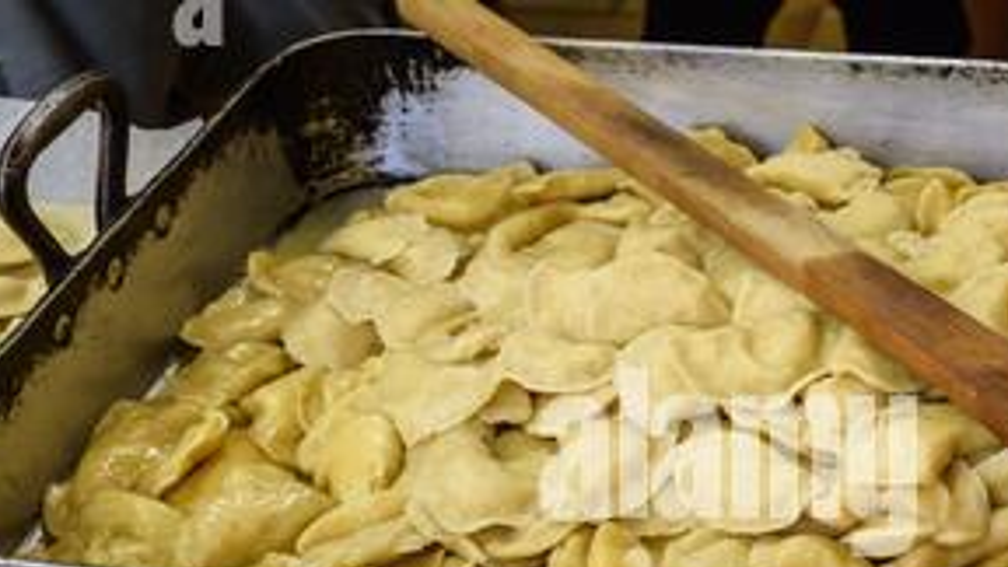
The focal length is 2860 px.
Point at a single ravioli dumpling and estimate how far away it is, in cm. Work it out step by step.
Position in the image: (624, 299)
Edge pixels: (533, 306), (719, 295)
Span in the image = √((719 - 533)² + (306 - 295)²) = 186 px
Real span ≈ 6.4 cm
Distance = focal length × real span / span in the image = 2860 × 6.4 / 186 = 98.4 cm
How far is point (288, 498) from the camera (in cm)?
93.5
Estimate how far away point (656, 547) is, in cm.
90.1
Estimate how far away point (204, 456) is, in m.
0.97
